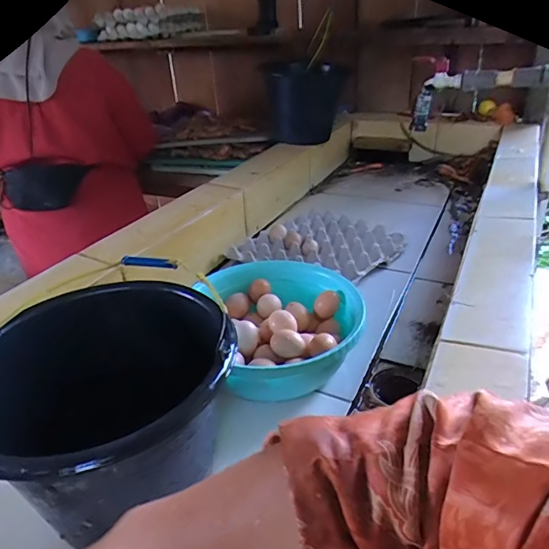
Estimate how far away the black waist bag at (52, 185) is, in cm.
132.2
